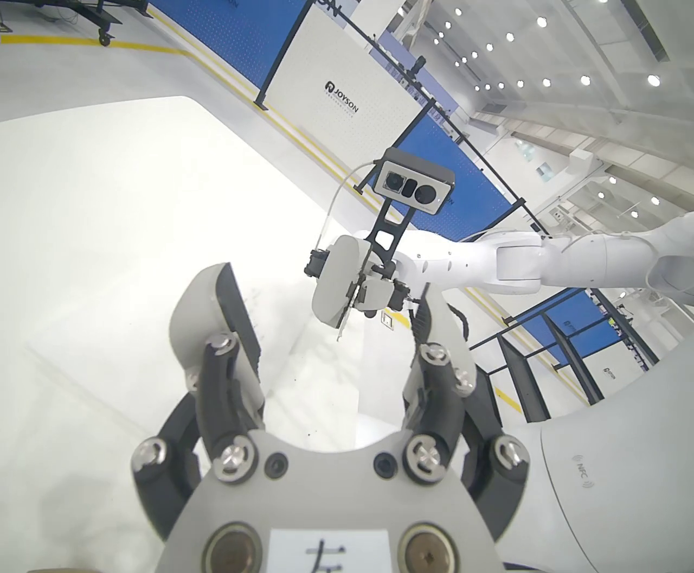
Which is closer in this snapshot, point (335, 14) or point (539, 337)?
point (335, 14)

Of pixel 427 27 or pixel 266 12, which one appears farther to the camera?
pixel 427 27

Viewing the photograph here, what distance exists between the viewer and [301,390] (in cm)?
35.0

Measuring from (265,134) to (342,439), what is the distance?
122.58 inches

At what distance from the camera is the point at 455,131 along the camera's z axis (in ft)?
9.462

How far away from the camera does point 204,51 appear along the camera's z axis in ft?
9.609

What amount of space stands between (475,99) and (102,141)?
27.362 ft

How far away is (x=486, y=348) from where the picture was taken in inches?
119.64

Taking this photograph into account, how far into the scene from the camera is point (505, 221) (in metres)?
3.280

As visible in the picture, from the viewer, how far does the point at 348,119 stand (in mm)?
3073

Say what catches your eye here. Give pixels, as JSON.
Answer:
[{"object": "key", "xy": [342, 327]}]

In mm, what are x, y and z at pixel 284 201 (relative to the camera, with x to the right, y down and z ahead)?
(-124, -202, 604)

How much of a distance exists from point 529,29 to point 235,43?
5535 millimetres

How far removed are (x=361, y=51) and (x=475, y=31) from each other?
494.6cm

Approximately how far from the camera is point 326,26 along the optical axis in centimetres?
259.8

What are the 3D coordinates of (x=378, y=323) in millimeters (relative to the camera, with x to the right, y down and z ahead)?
(322, 280, 2036)

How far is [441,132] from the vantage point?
2853 millimetres
